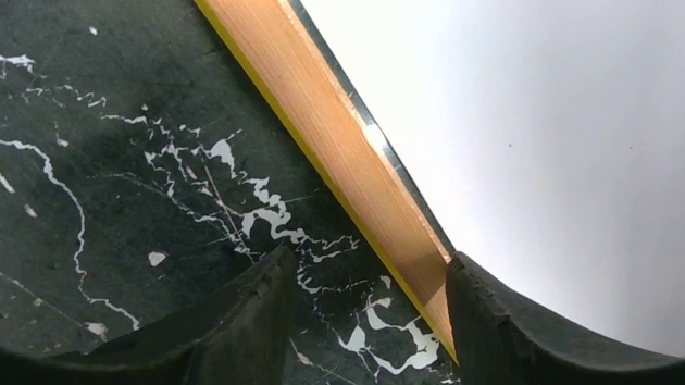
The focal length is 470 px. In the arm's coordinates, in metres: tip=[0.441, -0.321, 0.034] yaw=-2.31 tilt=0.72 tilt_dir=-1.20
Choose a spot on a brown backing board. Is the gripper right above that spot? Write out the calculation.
Brown backing board: pixel (245, 7)
Where the gripper would land: (356, 246)
Error right in the image ≈ -0.033 m
Error up in the image ≈ 0.072 m
Image right, in the arm's axes = (cos(yaw), sin(yaw)) = (cos(-2.31), sin(-2.31)) = (-0.674, -0.739)
Image up, in the arm's axes = (-sin(yaw), cos(yaw)) = (0.739, -0.674)
Move = error right × image right + error up × image up = -0.033 × (-0.674, -0.739) + 0.072 × (0.739, -0.674) = (0.075, -0.024) m
New position = tip + move = (0.441, -0.321) + (0.075, -0.024) = (0.516, -0.345) m
Distance to move = √(0.075² + (-0.024)²) = 0.079 m
Lined up (within 0.02 m)? 0.079 ≥ 0.02, so no
